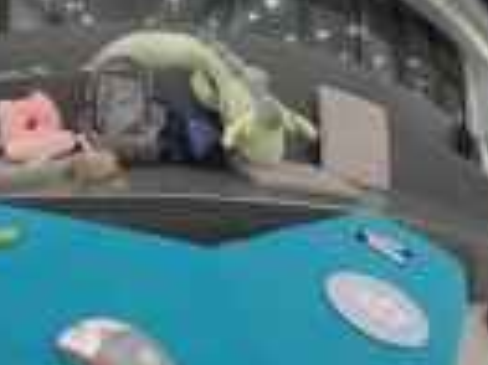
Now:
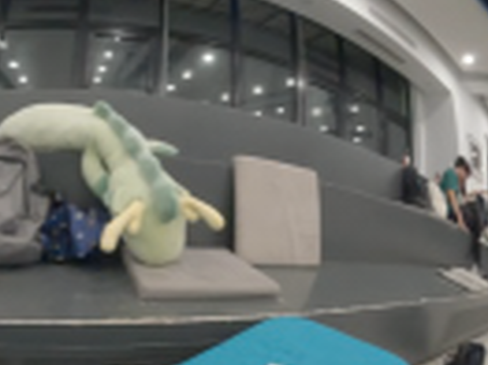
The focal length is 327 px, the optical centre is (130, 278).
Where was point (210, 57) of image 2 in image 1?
[275, 1]
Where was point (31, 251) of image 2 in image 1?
[153, 151]
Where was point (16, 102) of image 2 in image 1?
[111, 32]
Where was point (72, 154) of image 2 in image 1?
[181, 74]
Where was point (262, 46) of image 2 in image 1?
out of view
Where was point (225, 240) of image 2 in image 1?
[312, 156]
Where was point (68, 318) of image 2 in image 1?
[204, 194]
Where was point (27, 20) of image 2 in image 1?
out of view
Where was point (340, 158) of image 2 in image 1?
[403, 103]
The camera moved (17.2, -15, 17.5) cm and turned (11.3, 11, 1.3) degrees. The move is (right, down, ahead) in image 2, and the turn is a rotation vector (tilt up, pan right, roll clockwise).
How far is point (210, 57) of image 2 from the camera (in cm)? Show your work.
In image 1: (275, 1)
Lens distortion: too large to triangulate
Depth: about 235.9 cm
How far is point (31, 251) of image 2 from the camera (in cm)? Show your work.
In image 1: (153, 151)
Lens distortion: too large to triangulate
Depth: about 105.8 cm
